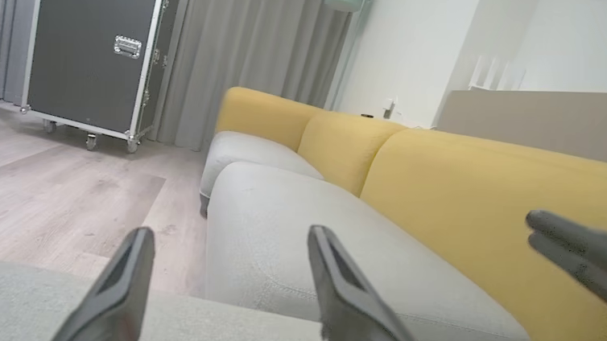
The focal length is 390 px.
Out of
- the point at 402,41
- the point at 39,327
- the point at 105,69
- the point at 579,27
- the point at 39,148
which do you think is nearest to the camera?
the point at 39,327

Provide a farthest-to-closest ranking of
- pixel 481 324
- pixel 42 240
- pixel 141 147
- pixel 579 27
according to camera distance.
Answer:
pixel 141 147 > pixel 579 27 > pixel 42 240 > pixel 481 324

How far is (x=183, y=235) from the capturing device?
1520 mm

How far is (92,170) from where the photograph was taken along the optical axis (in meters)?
1.940

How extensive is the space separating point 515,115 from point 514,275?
0.806 meters

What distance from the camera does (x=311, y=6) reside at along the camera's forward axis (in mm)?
3623

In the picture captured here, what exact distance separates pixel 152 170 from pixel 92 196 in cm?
75.1

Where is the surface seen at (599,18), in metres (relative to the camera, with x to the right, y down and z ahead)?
(1.072, -0.555, 1.669)

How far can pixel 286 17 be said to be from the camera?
358.4 cm

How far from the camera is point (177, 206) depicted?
1.840m

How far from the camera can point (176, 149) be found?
3313mm

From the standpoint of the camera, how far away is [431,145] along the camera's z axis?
1433 millimetres

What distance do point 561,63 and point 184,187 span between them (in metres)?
1.810

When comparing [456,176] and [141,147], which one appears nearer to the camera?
[456,176]

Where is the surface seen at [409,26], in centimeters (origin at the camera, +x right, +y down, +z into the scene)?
(60.5, -84.2, 255.0)

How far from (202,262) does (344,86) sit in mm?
2405

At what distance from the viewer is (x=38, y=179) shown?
1.568m

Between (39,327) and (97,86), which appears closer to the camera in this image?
(39,327)

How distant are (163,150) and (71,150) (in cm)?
91.2

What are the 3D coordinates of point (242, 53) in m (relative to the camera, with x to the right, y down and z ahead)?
(-0.543, -1.033, 3.535)

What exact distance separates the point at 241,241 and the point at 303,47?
10.296ft

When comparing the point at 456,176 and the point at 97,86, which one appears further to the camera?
the point at 97,86

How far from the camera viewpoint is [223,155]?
1.788 metres
